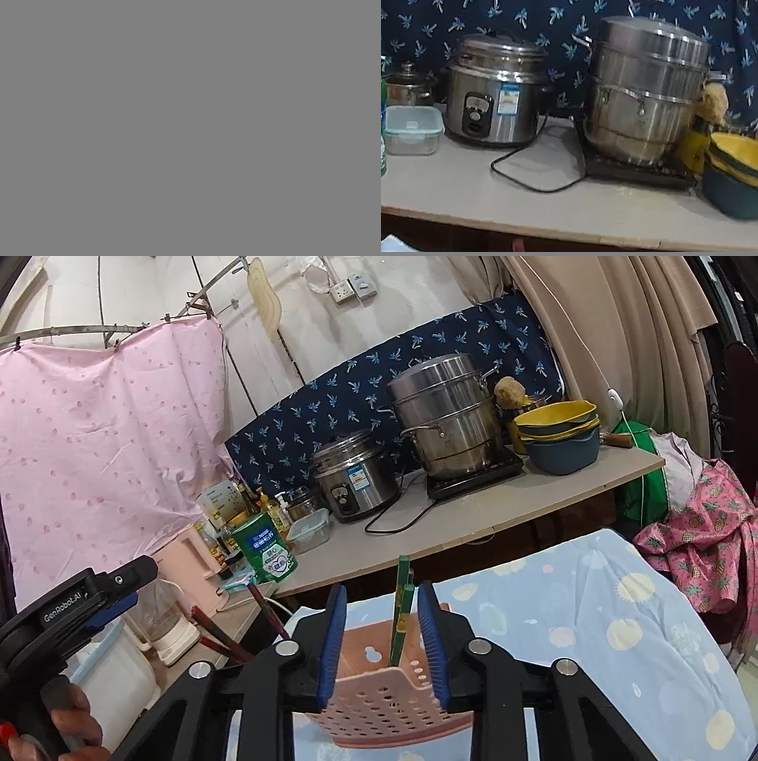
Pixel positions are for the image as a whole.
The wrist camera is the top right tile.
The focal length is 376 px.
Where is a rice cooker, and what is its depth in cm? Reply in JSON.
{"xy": [497, 96], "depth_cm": 85.4}
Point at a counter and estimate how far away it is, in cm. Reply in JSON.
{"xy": [594, 219], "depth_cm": 69.4}
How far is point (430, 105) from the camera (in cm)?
104.2
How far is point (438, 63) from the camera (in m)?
1.14
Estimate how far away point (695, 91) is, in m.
0.79
